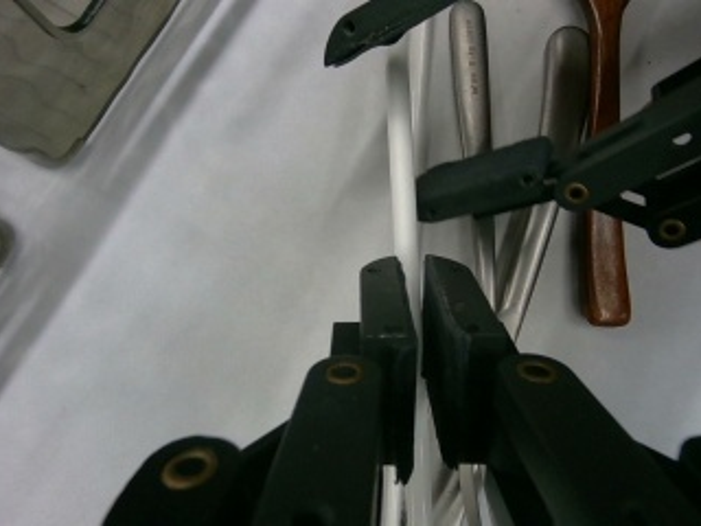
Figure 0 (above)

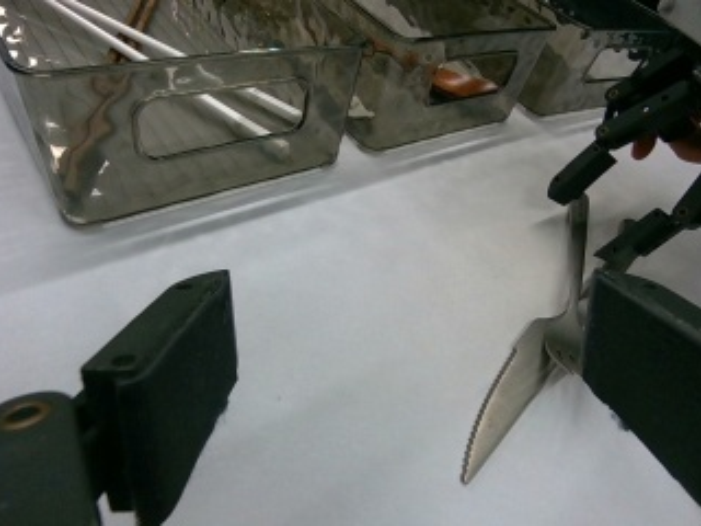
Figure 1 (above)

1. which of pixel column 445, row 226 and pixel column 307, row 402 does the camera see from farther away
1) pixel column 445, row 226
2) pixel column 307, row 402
1)
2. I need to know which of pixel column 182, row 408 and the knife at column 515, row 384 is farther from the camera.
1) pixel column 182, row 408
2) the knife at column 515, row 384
2)
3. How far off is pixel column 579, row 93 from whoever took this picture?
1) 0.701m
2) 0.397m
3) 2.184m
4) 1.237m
2)
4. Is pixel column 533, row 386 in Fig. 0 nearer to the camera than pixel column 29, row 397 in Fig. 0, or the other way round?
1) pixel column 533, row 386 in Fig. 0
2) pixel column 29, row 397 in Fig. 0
1)
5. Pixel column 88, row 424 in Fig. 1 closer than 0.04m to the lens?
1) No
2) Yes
1)
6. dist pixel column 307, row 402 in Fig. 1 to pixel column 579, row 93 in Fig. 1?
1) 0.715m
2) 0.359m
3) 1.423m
2)
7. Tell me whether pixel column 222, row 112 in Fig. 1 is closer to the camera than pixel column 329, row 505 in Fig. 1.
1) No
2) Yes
1)
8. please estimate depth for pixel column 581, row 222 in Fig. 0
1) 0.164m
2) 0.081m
1)
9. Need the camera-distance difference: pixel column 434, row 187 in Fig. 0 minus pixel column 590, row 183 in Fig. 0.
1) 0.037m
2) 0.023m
2)
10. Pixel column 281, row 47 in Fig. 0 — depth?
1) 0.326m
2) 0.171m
2)
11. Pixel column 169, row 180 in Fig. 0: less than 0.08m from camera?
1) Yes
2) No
2)
